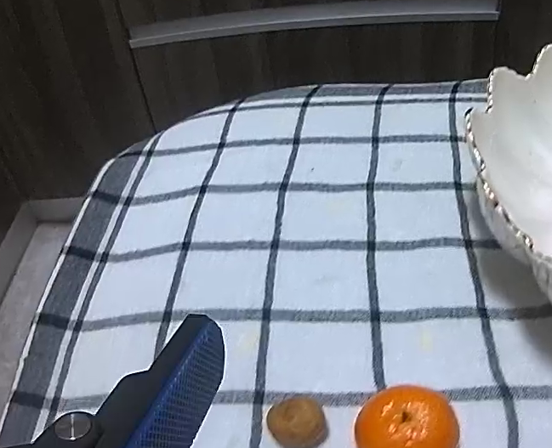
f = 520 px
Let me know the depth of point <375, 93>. 44.0 cm
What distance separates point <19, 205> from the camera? 107.7 cm
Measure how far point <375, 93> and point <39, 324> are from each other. 32.6 cm
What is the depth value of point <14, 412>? 26.6 cm
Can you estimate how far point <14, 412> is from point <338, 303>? 20.6 cm
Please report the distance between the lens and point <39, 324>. 30.7 cm
